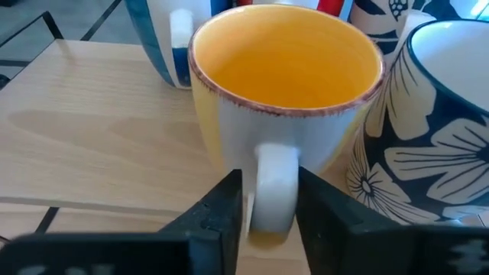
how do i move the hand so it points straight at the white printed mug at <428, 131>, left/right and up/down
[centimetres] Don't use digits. Right seven centimetres, then up two centimetres
